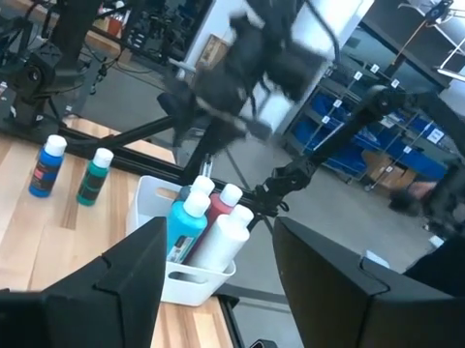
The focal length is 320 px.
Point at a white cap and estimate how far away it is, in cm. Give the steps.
Pixel: (197, 204)
Edge pixels: (190, 215), (203, 193)
Size in the image = √((203 - 190)² + (215 - 193)²) = 26 px
Physical size ≈ 3.0 cm
Distance from the camera = focal length · physical size / size in the image = 320 · 3.0 / 26 = 36.9 cm
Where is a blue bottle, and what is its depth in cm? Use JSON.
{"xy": [186, 226], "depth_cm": 37.7}
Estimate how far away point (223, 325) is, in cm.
45.9
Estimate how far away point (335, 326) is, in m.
0.07
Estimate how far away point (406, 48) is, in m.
4.51
